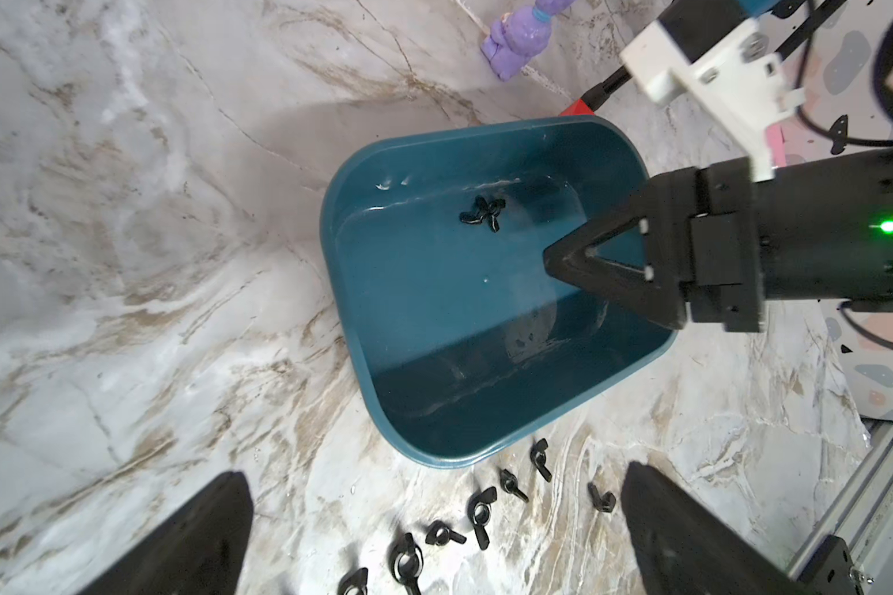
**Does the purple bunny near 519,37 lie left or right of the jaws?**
right

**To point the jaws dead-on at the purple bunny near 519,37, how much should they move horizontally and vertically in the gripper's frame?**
0.061 m to the right; 0.102 m up

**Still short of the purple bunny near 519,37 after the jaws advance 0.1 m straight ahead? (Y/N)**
Y

